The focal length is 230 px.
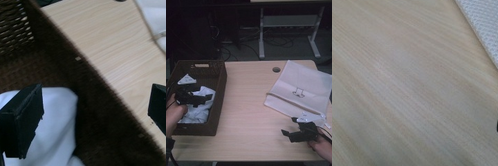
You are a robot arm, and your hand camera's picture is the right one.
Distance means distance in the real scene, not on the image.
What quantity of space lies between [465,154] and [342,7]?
0.517 ft

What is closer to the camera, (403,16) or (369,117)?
(369,117)

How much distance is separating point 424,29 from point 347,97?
0.081 m

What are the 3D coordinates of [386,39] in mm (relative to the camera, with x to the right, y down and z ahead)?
(-22, -34, 175)

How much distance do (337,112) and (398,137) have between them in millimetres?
42

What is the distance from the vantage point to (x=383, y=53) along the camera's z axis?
16.7cm

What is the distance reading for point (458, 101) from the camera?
0.145 m

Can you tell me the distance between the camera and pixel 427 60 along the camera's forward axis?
163mm

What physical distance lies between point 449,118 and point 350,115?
60mm

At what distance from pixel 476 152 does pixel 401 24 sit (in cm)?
11.1

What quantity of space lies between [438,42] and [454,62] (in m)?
0.021

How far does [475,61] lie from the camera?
0.163m

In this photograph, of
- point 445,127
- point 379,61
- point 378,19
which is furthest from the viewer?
point 378,19

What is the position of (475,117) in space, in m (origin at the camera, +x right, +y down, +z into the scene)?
(0.035, 0.020, 0.139)

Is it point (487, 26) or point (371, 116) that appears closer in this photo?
point (371, 116)

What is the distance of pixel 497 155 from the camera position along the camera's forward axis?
0.127 m

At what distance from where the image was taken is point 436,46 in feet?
0.560

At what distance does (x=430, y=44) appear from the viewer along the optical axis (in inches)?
6.75

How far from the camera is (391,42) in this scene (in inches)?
6.81

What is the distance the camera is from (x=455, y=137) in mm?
132

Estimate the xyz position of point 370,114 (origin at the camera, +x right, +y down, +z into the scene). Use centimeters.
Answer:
(-2.8, 1.9, 13.9)

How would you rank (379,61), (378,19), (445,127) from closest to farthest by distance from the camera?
(445,127)
(379,61)
(378,19)

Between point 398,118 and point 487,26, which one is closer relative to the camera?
point 398,118
